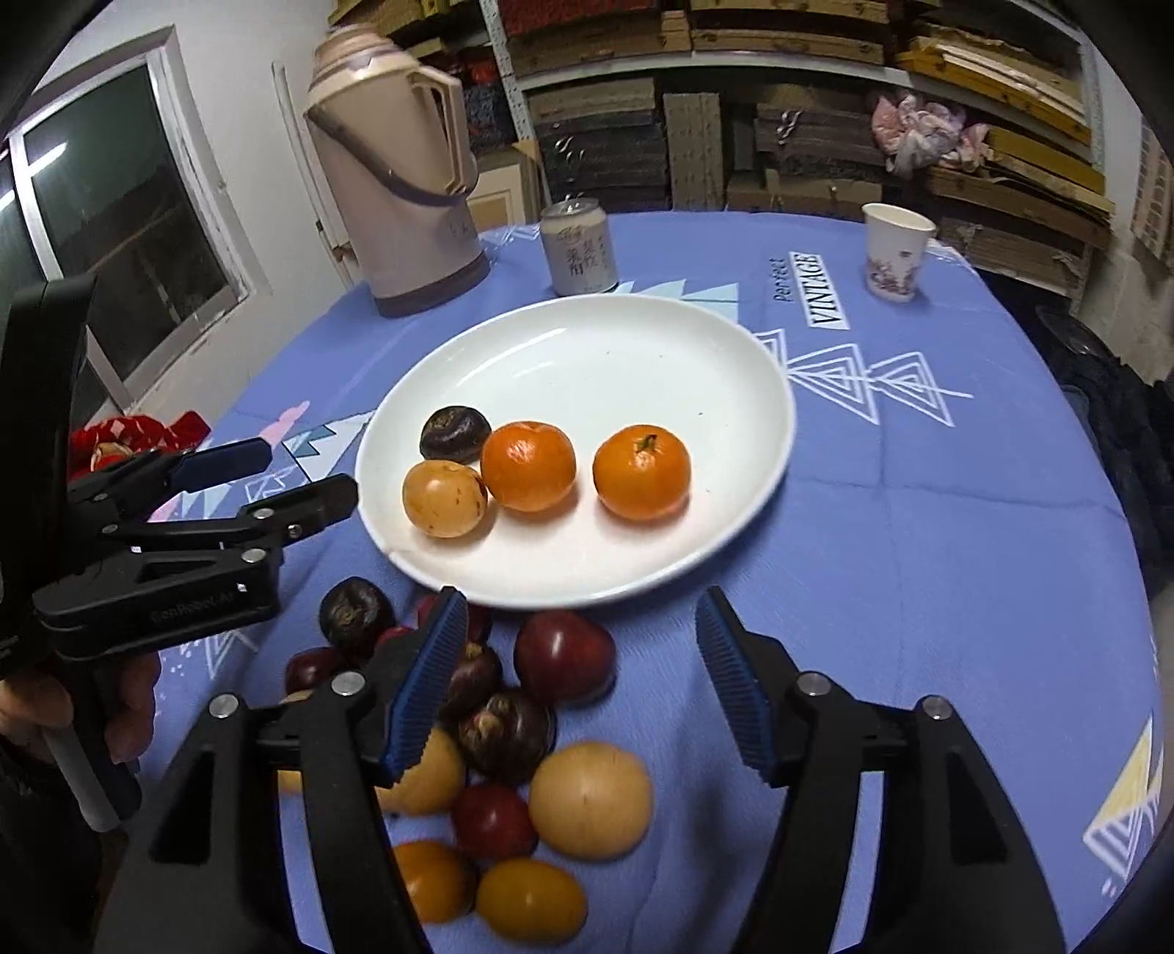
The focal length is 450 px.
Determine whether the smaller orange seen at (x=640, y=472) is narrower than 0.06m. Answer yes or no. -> yes
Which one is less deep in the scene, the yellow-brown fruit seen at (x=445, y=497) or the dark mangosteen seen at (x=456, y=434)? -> the yellow-brown fruit
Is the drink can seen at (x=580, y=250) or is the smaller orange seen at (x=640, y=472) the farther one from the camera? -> the drink can
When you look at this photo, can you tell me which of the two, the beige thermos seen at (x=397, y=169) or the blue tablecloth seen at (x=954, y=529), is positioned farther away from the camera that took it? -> the beige thermos
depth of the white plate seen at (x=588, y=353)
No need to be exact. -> 0.33m
